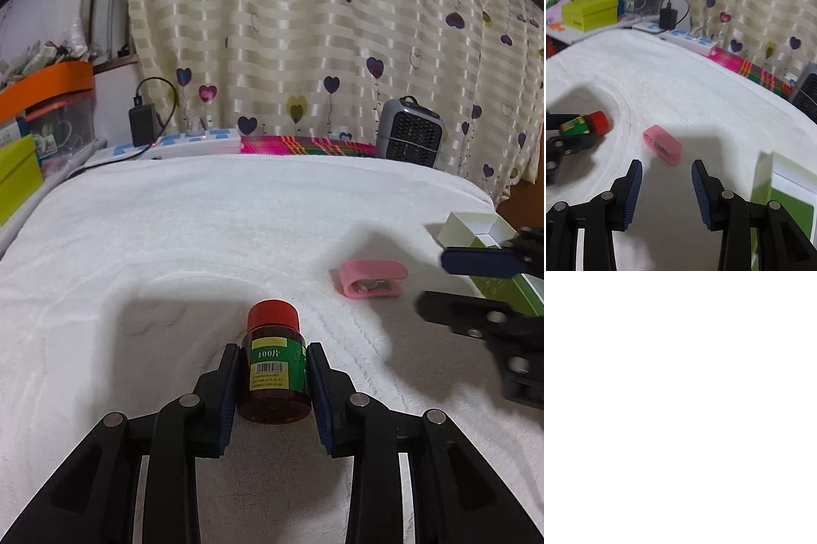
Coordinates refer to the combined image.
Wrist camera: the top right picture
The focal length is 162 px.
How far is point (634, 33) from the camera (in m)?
0.381
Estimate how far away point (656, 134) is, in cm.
17.1
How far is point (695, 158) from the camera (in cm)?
18.0
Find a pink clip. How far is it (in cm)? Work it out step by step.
Pixel: (662, 148)
Edges: (645, 129), (681, 158)
Size in pixels = sqrt((681 - 645)**2 + (158 - 129)**2) = 46 px
Actual size ~ 5.0 cm
Distance = focal length * actual size / size in pixels = 162 * 5.0 / 46 = 17.6 cm
